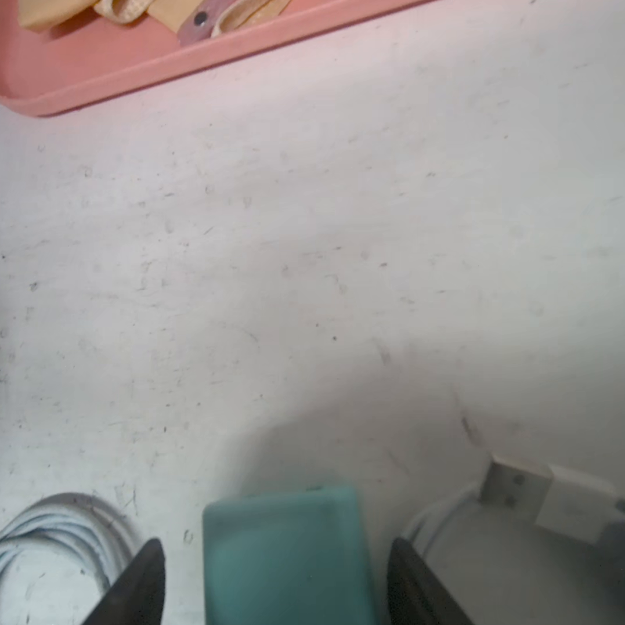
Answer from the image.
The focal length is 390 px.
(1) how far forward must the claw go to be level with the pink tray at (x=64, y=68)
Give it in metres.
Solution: About 0.147 metres
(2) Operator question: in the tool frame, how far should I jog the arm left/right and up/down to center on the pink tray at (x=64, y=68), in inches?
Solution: Left 3.9 inches; up 4.3 inches
